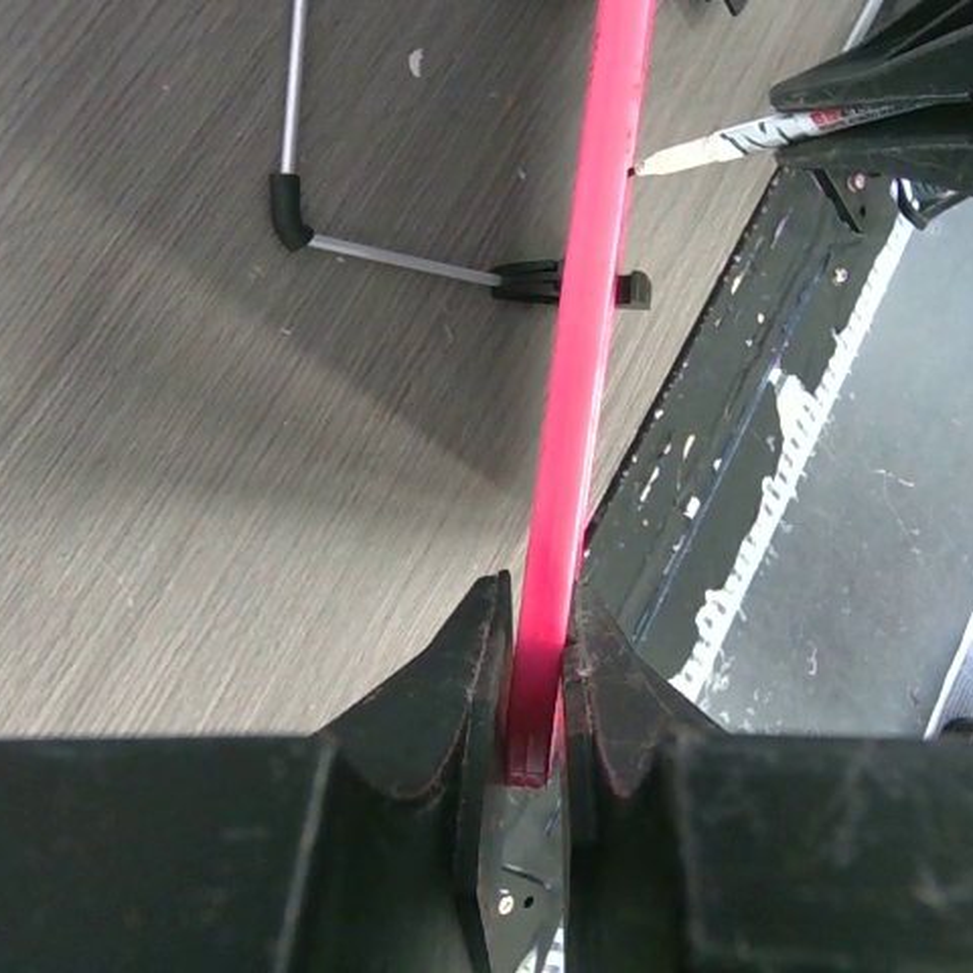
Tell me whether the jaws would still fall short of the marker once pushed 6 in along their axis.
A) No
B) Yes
B) Yes
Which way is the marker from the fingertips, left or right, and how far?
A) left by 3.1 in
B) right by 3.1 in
B) right by 3.1 in
